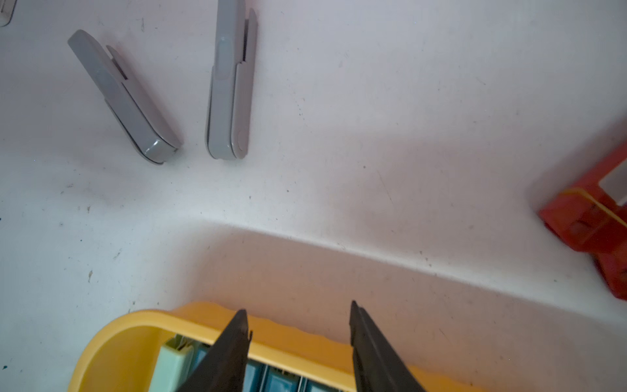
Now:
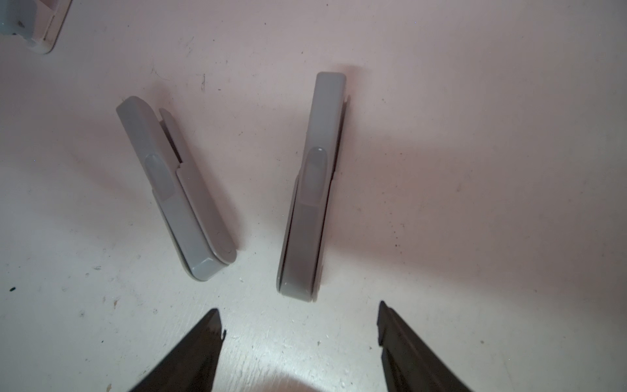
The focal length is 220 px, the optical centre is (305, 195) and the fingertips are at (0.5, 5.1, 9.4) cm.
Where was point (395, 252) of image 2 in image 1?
[299, 119]
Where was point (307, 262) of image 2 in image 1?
[224, 122]
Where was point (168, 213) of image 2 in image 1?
[119, 112]
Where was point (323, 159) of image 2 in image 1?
[229, 46]
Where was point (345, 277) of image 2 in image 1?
[264, 145]
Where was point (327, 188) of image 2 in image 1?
[233, 67]
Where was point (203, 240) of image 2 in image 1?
[150, 127]
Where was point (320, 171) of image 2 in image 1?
[227, 54]
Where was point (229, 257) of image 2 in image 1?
[174, 142]
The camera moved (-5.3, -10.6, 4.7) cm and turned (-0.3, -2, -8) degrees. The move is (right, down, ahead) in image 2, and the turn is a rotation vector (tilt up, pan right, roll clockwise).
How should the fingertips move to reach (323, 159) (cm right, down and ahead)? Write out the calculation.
Same point in image 1: (229, 46)
Lens distortion: small, but non-square pixels can throw off triangulation
Estimated depth ≈ 14.6 cm
Right of the camera ≈ 1.2 cm
Down from the camera ≈ -2.2 cm
Offset = (right, down, depth) - fingertips = (1.2, -2.2, 14.6) - (0.5, 5.1, 9.4) = (0.7, -7.3, 5.2) cm
Would the fingertips close on that exact spot? no
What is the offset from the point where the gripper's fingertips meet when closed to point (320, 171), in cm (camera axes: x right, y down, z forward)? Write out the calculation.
Same point in image 1: (227, 54)
Lens distortion: small, but non-square pixels can throw off triangulation
Estimated depth ≈ 14.6 cm
Right of the camera = (x - centre x) * depth / focal length = (320 - 305) * 14.6 / 220 = 1.0 cm
Down from the camera = (y - centre y) * depth / focal length = (171 - 195) * 14.6 / 220 = -1.6 cm
Offset = (right, down, depth) - fingertips = (1.0, -1.6, 14.6) - (0.5, 5.1, 9.4) = (0.5, -6.7, 5.2) cm
Would the fingertips close on that exact spot? no
